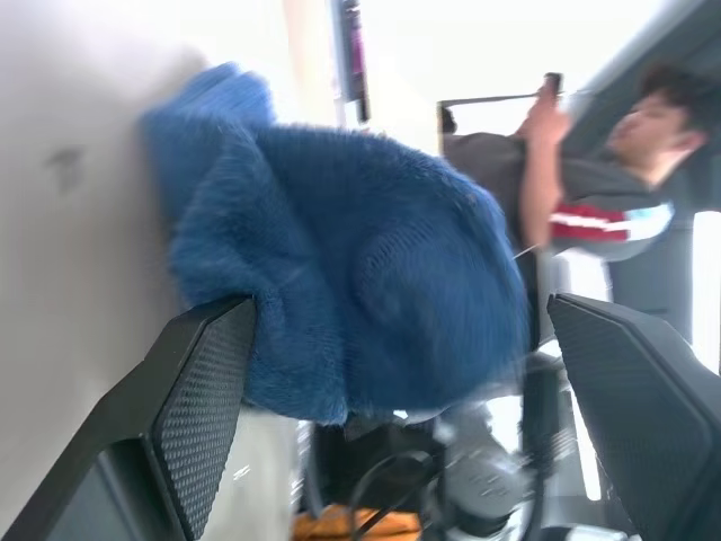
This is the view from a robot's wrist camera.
- Tell me the distance from the viewpoint to the spot at pixel column 462, row 194.
- Around 9.7 cm.
- How far apart, point to point, are the sock at column 361, row 293 and the person at column 614, row 169?
- Around 102.6 cm.
- Where along the depth axis is the spot at pixel column 614, row 236, counting from the camera?
- Around 89.0 cm.
- What is the distance between the camera and the person at column 614, row 169?
- Around 94.5 cm.
- So how far is the spot at pixel column 653, row 195 from the spot at pixel column 527, row 400?
- Around 97.2 cm.
- Work out how far the spot at pixel column 559, row 258 is from the spot at pixel column 614, row 236.
- Around 85.4 cm.
